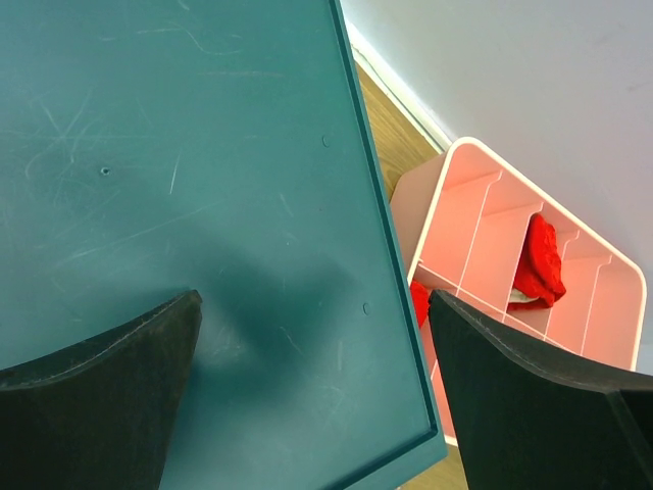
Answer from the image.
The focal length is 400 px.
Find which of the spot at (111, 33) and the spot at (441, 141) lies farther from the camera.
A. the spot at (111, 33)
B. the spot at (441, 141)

B.

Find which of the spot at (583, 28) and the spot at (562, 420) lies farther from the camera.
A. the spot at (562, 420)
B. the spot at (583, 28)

B.

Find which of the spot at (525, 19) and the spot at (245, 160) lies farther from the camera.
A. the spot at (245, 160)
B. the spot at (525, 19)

B.

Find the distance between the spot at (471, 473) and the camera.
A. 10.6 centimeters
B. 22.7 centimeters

A.

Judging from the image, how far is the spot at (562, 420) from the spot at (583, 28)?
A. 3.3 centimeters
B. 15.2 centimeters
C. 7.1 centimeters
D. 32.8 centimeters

D.

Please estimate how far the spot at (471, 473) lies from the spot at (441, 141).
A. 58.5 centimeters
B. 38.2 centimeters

B.

